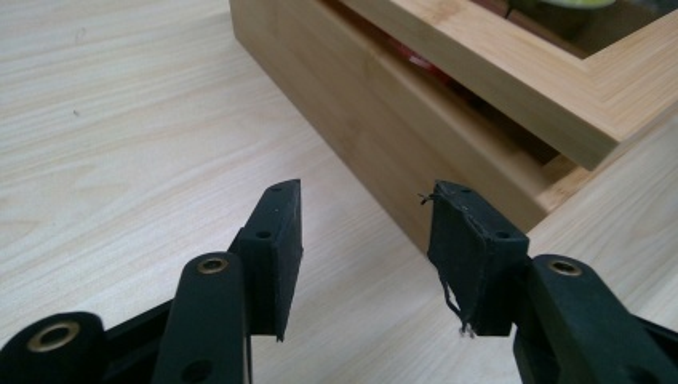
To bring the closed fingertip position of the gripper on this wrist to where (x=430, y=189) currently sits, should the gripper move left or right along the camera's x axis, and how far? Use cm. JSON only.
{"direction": "right", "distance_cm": 2.8}

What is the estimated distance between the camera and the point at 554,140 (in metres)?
0.09

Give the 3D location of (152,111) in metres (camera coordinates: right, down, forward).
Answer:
(-0.112, -0.049, 0.208)

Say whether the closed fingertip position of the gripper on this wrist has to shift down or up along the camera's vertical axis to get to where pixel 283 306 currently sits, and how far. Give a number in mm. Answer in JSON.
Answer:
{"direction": "down", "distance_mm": 19}

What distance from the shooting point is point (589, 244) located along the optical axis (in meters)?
0.18

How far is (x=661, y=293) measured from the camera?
17.2 cm

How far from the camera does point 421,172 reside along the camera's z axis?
0.472ft

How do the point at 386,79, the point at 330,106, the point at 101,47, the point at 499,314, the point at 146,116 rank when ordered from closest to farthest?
1. the point at 499,314
2. the point at 386,79
3. the point at 330,106
4. the point at 146,116
5. the point at 101,47

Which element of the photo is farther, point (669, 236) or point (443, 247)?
point (669, 236)

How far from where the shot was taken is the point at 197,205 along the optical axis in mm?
175

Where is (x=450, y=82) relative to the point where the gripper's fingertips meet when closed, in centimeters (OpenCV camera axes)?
(3.2, -4.8, 1.5)

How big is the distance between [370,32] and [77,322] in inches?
5.28

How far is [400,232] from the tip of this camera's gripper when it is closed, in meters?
0.07

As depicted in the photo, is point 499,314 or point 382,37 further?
point 382,37

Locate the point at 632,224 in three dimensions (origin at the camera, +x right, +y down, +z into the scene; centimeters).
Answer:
(16.6, 1.8, 19.5)

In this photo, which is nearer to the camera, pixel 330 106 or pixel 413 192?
pixel 413 192

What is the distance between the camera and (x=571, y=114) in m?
0.08

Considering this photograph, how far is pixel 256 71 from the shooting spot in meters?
0.24

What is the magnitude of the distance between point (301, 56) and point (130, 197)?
11.4 cm

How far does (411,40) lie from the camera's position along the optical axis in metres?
0.11

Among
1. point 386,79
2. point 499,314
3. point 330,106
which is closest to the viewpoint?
point 499,314

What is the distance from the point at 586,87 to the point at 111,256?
7.45 inches

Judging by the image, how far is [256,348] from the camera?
0.14 meters

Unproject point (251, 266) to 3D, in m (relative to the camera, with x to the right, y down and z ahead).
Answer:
(-0.019, 0.016, 0.074)

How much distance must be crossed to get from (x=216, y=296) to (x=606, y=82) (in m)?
0.11

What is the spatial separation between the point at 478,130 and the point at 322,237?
0.09m

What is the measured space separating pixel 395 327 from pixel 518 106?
10.3 cm
